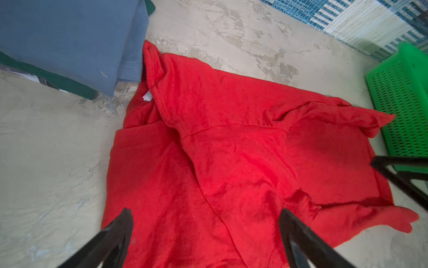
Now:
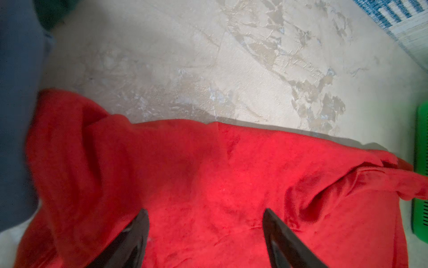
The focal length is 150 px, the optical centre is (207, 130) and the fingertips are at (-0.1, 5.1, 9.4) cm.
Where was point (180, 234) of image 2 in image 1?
[198, 113]
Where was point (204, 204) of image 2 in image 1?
[209, 103]
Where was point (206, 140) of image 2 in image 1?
[207, 72]
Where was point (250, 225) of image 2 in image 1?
[240, 122]
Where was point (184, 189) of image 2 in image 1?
[199, 89]
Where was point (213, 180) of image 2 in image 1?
[213, 93]
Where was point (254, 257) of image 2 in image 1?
[244, 138]
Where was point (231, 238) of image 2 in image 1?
[229, 125]
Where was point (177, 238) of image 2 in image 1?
[197, 115]
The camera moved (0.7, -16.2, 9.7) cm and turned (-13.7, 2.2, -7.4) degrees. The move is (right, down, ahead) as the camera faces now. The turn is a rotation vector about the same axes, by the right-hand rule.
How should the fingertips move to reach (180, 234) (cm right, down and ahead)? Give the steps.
In image 1: (198, 113)
Lens distortion: small
With the camera's turn undone = (198, 113) rotated by (13.7, -2.2, 7.4) degrees = (196, 73)
Disparity in y = 73 - 234 = -161 px
Pixels from centre = 73 - 130 = -57 px
Depth = (focal length × move down - pixels from centre × move ahead) / disparity = (150 × (-16.2) - (-57) × 9.7) / (-161) = (-2430 - (-552.9)) / (-161) = -1877.1 / (-161) = 11.7 cm
Right of the camera ≈ -2.1 cm
Down from the camera ≈ 7.7 cm
Offset = (right, down, depth) - fingertips = (-2.1, 7.7, 11.7) - (-0.1, 5.1, 9.4) = (-2.0, 2.6, 2.3) cm
Would the fingertips close on that exact spot? no
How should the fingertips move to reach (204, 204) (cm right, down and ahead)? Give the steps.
In image 1: (209, 103)
Lens distortion: small
With the camera's turn undone = (209, 103) rotated by (13.7, -2.2, 7.4) degrees = (209, 64)
Disparity in y = 64 - 204 = -140 px
Pixels from centre = 64 - 130 = -66 px
Depth = (focal length × move down - pixels from centre × move ahead) / disparity = (150 × (-16.2) - (-66) × 9.7) / (-140) = (-2430 - (-640.2)) / (-140) = -1789.8 / (-140) = 12.8 cm
Right of the camera ≈ -0.2 cm
Down from the camera ≈ 6.0 cm
Offset = (right, down, depth) - fingertips = (-0.2, 6.0, 12.8) - (-0.1, 5.1, 9.4) = (-0.1, 0.9, 3.4) cm
Would the fingertips close on that exact spot? no
